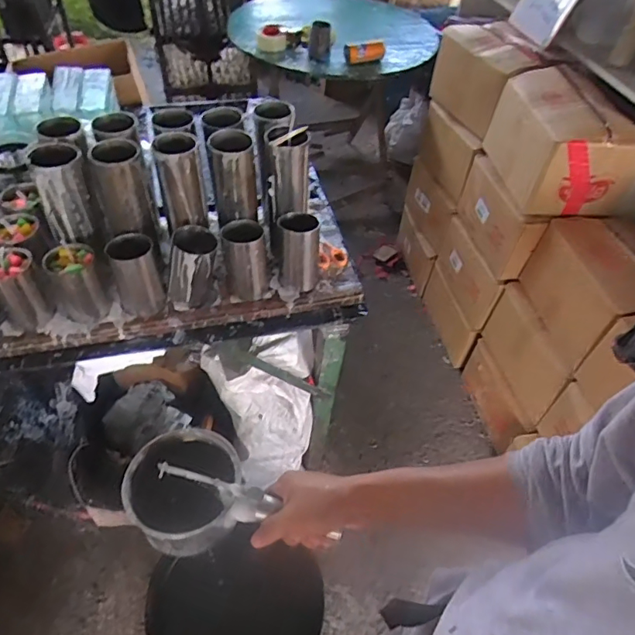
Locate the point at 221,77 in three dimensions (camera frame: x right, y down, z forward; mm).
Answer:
(-509, -1279, 2635)

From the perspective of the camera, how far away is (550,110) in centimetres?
129.4

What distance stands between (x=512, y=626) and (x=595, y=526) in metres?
0.141

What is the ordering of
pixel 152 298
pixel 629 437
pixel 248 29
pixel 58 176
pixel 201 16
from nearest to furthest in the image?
1. pixel 629 437
2. pixel 58 176
3. pixel 152 298
4. pixel 248 29
5. pixel 201 16

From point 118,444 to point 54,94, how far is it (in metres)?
0.827

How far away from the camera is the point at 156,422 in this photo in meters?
1.173

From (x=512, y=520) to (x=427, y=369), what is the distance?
1.288 meters

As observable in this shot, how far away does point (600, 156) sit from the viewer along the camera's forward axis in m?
1.220

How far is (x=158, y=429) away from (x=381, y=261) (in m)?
1.182

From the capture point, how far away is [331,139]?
8.311ft

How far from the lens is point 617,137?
3.989 ft

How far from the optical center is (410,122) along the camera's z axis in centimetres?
242.6

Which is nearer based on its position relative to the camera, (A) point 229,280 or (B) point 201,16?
(A) point 229,280

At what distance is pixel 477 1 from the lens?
2065 mm

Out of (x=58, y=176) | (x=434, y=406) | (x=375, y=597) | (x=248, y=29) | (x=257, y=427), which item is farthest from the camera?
(x=248, y=29)

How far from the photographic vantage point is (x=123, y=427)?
1199 mm

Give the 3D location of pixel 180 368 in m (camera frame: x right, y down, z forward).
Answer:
(-0.328, 0.123, 1.183)

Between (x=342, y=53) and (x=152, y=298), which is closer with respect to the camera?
(x=152, y=298)

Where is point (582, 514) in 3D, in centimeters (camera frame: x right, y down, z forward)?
(22.6, 16.8, 42.2)

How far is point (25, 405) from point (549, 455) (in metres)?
1.131

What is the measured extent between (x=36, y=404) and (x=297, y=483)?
2.901 feet

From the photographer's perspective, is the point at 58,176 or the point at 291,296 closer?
the point at 58,176

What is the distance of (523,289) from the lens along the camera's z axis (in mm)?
1358
